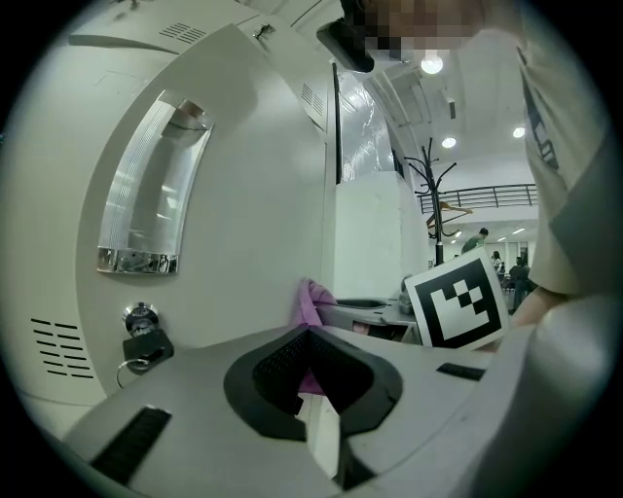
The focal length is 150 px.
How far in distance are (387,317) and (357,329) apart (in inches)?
1.23

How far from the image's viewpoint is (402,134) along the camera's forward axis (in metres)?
3.239

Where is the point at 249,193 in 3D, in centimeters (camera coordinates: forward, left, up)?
(11.3, 5.2, 4.7)

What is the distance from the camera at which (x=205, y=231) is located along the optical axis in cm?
8.4

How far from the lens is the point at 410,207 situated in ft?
0.746

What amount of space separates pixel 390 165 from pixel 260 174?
0.654 metres

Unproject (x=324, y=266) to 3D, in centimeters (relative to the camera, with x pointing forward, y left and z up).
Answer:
(24.8, -2.1, -2.8)

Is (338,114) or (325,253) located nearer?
(325,253)

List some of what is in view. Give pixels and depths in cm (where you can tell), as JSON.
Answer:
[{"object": "chrome recessed handle", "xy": [155, 195]}, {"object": "cloth", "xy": [312, 302], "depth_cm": 18.1}]

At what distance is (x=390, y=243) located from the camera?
19.9cm

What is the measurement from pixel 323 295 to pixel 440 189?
18.107ft

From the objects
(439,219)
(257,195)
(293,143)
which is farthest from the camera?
(439,219)

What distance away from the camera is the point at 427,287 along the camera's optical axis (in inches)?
3.19

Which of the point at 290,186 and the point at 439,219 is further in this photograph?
the point at 439,219

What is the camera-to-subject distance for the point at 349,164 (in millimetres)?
312

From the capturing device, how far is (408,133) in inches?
124.25

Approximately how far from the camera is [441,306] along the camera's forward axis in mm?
72

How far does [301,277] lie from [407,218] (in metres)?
0.190
